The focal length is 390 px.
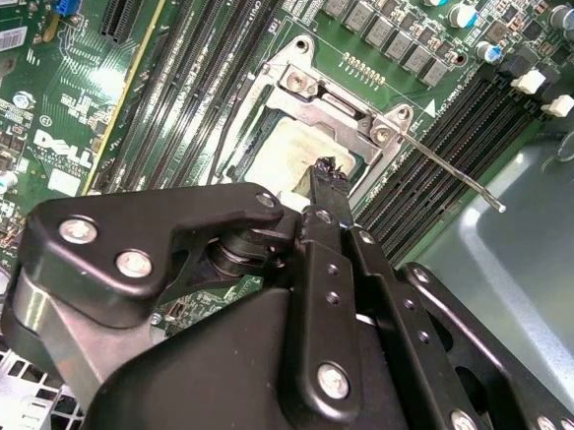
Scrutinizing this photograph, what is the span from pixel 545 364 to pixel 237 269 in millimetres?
119

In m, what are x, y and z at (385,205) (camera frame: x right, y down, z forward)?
(0.052, -0.005, 0.204)

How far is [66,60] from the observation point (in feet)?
0.534

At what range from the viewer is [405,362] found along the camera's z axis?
7.8 centimetres

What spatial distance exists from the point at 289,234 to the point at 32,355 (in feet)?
0.223

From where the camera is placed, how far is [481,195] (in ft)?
0.641

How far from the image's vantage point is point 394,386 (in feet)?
0.255

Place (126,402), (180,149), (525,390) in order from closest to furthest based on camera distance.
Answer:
(126,402)
(525,390)
(180,149)

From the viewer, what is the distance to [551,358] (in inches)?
5.49

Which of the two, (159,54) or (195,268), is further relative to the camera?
(159,54)

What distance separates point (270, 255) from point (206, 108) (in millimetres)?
89

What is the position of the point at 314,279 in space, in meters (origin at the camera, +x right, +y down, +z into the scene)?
(0.006, 0.014, 0.086)

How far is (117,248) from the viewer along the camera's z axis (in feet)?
0.234

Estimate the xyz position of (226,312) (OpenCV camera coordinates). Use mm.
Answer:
(-12, 19, 77)

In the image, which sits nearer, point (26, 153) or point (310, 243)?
point (310, 243)

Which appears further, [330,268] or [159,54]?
[159,54]

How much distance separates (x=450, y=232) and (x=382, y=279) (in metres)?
0.129

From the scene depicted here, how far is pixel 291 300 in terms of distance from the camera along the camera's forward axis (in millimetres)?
86

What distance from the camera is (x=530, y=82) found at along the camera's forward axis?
0.155 m

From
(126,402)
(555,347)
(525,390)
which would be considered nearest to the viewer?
(126,402)

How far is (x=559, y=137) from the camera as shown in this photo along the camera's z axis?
178 mm

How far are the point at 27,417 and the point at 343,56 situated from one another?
0.265 m

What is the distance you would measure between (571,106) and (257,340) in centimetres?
16.8
